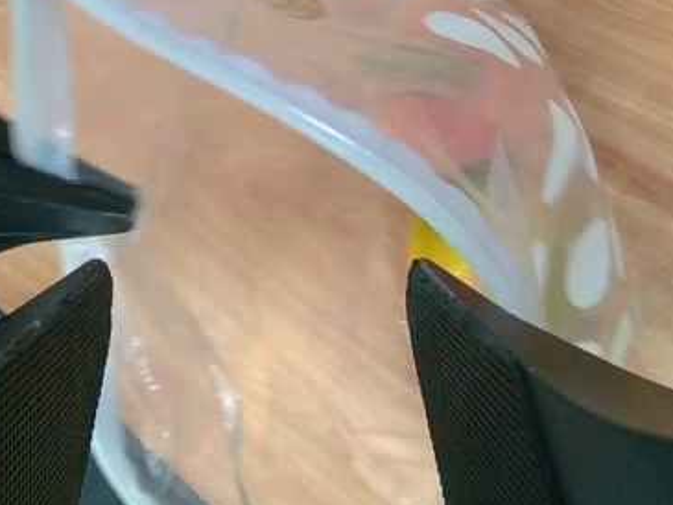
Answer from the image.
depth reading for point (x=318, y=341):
15.1 inches
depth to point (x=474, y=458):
4.4 inches
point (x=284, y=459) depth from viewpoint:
15.4 inches
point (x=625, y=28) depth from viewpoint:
13.1 inches
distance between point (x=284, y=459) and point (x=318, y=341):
2.6 inches
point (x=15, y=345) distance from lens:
3.8 inches
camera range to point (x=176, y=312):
16.2 inches
